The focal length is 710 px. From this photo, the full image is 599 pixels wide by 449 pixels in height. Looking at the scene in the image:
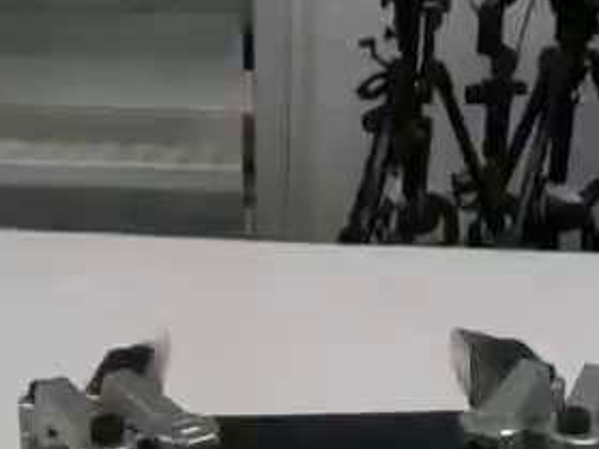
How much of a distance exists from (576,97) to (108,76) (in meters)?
0.916

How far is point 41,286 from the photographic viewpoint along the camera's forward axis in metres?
0.578

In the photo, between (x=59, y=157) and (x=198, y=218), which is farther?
(x=198, y=218)

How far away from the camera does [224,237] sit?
4.956 ft

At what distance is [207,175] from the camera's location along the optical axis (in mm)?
1109

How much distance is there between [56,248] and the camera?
2.158 ft

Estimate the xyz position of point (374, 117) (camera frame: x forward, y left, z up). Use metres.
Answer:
(1.238, -0.131, 0.188)

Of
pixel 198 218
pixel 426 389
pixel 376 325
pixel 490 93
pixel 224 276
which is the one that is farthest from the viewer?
pixel 198 218

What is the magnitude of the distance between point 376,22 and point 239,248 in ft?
3.374

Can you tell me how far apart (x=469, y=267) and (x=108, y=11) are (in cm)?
107.7

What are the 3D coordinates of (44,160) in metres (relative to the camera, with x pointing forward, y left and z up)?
(1.157, 0.417, 0.106)

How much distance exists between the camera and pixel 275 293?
0.572 metres

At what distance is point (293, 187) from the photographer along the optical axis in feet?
5.395

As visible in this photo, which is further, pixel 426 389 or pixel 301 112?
pixel 301 112

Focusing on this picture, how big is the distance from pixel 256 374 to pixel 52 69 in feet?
3.959

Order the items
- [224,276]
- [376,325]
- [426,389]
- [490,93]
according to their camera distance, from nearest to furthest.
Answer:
[426,389]
[376,325]
[224,276]
[490,93]

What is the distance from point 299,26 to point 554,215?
0.673 m

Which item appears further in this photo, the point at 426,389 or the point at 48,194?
the point at 48,194

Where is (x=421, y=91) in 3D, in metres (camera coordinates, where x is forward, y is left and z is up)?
(1.074, -0.185, 0.202)

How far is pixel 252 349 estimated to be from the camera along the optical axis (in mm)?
488

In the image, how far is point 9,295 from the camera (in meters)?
0.565

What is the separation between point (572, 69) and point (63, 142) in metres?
0.881

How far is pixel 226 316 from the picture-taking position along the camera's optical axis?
1.745 ft
